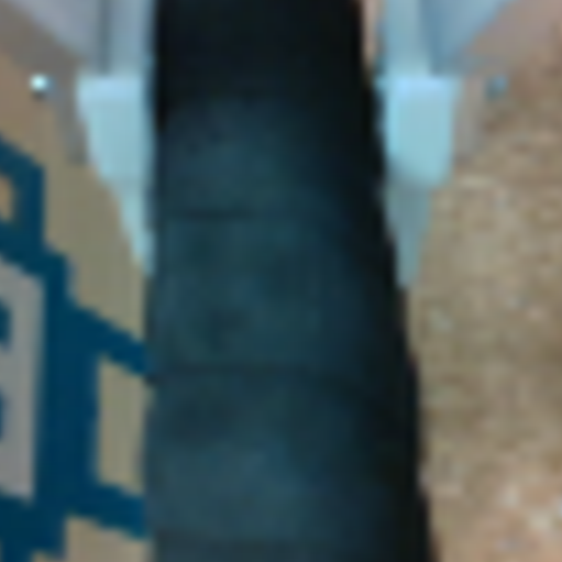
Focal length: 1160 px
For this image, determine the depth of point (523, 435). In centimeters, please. I'd say 25.6cm.
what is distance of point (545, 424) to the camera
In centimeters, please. 25.5cm.
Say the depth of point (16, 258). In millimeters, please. About 160mm.
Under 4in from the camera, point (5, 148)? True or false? False
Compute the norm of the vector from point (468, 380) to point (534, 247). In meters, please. They're about 0.035m apart.
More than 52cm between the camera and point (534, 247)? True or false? False
